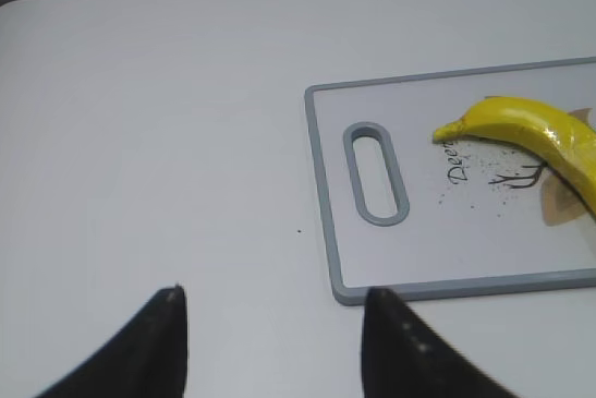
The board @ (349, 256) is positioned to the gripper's right.
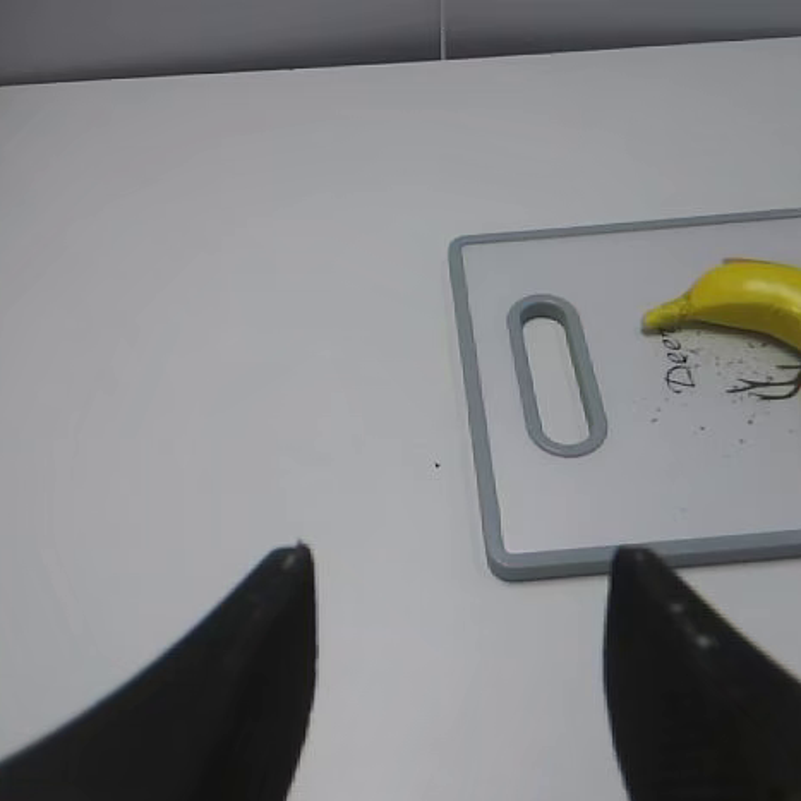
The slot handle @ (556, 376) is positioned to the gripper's right.
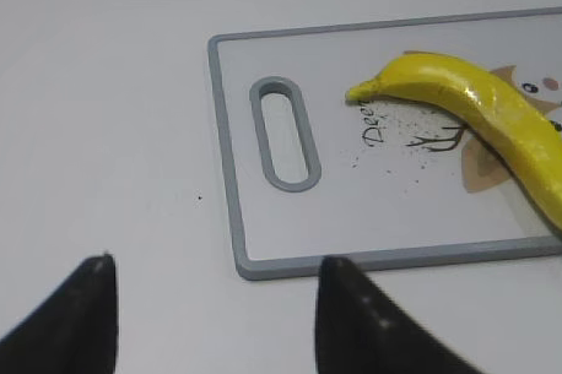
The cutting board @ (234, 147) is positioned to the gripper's right.
